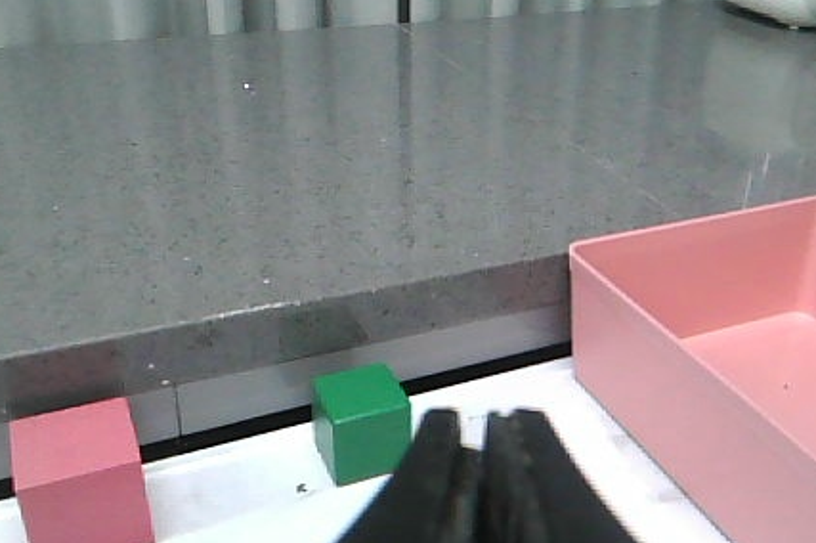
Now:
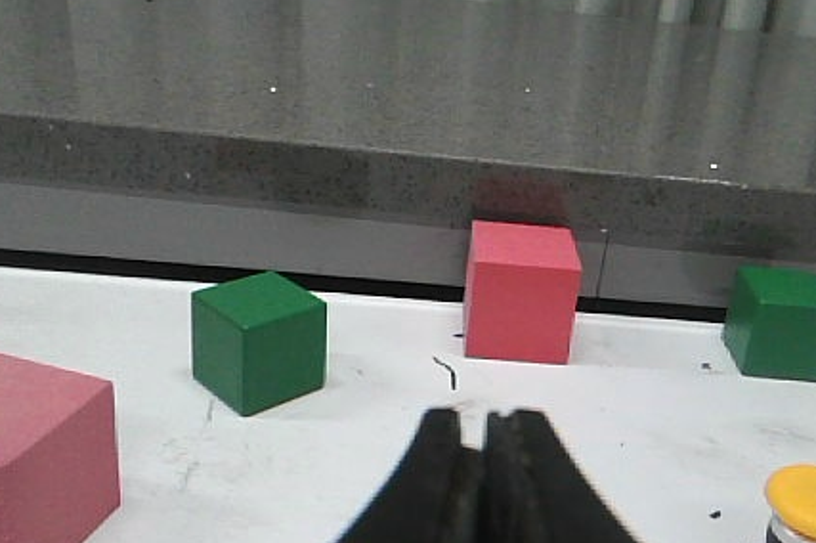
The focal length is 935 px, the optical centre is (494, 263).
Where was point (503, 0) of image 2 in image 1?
[27, 42]
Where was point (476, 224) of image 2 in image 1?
[15, 427]
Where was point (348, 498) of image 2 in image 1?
out of view
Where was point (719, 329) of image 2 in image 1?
[310, 432]
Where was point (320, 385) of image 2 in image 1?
out of view
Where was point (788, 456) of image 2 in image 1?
out of view
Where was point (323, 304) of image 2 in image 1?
out of view
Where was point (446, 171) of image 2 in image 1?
out of view
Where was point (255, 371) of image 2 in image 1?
out of view
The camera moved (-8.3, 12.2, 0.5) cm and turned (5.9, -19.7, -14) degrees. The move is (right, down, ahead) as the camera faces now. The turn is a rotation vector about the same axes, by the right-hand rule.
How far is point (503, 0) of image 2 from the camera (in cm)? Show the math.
In image 1: (27, 42)
Lens distortion: small
Without the rotation = (27, 42) rotated by (-5.9, 19.7, 14) degrees = (432, 99)
Parallax in y = 99 − 0 = 99 px
Pixels from centre = 99 − 263 = -164 px
Depth = (focal length × move down − pixels from centre × move ahead) / parallax = (935 × 12.2 − (-164) × 0.5) / 99 = (11407 − (-82)) / 99 = 11489 / 99 = 116.1 cm
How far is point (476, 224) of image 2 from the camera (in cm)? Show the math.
In image 1: (15, 427)
Lens distortion: small
Without the rotation = (15, 427) rotated by (-5.9, 19.7, 14) degrees = (332, 431)
Parallax in y = 431 − 224 = 207 px
Pixels from centre = 431 − 263 = 168 px
Depth = (focal length × move down − pixels from centre × move ahead) / parallax = (935 × 12.2 − 168 × 0.5) / 207 = (11407 − 84) / 207 = 11323 / 207 = 54.7 cm
